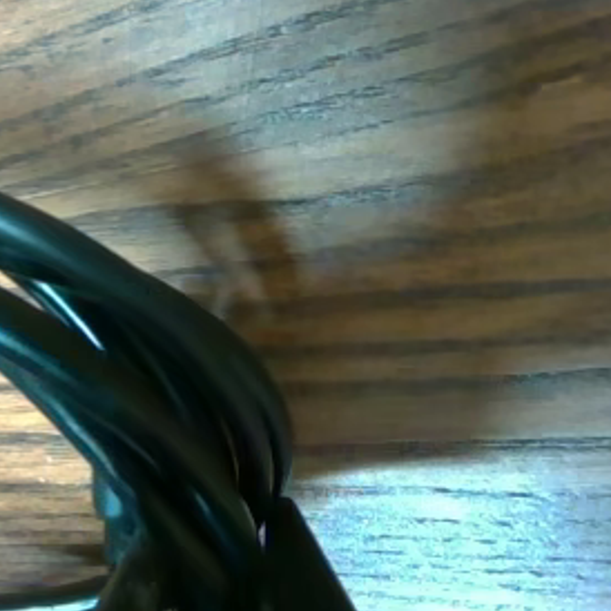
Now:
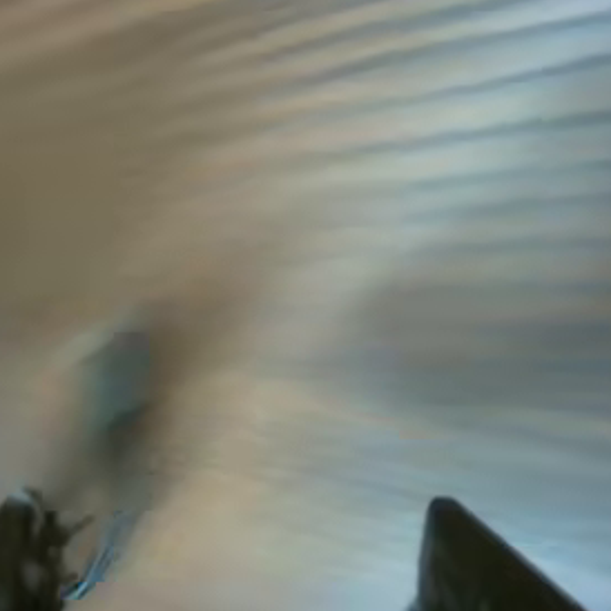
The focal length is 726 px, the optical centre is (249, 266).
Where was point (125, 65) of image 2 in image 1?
out of view
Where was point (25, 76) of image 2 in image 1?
out of view
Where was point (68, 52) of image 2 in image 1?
out of view
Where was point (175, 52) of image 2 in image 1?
out of view
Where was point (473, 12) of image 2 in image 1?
out of view
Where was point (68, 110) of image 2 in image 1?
out of view
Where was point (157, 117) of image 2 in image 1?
out of view
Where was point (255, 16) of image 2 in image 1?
out of view
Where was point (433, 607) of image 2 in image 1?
on the gripper
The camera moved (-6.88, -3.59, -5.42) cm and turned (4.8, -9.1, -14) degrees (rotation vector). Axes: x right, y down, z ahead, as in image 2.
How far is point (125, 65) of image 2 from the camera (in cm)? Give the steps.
Match in image 1: out of view, so can't triangulate
Depth: about 19.4 cm
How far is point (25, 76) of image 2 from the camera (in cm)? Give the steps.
Match in image 1: out of view, so can't triangulate
Depth: about 21.0 cm
